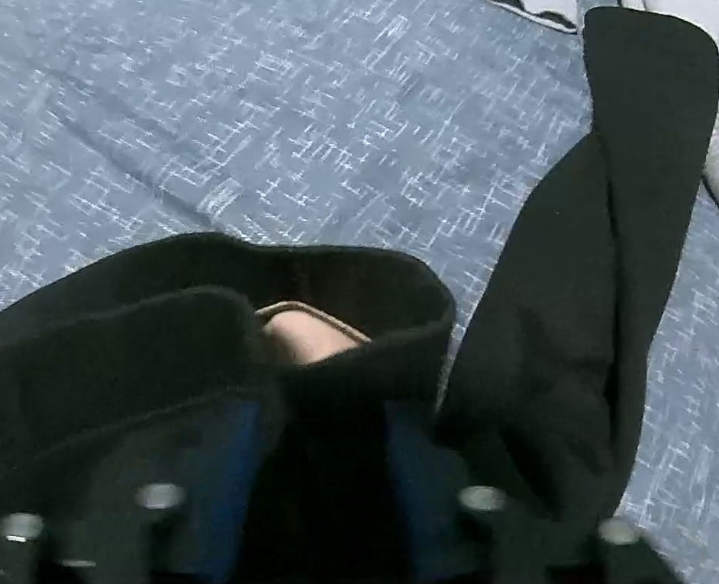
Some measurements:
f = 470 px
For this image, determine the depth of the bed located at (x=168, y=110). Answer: The camera sees the bed located at (x=168, y=110) at a depth of 214 millimetres.
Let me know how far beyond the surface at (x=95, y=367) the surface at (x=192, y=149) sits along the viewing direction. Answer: The distance from the camera to the surface at (x=192, y=149) exceeds that to the surface at (x=95, y=367) by 74 millimetres.
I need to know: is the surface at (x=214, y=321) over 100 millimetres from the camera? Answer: yes
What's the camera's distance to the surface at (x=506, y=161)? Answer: From where the picture was taken, the surface at (x=506, y=161) is about 228 millimetres away.
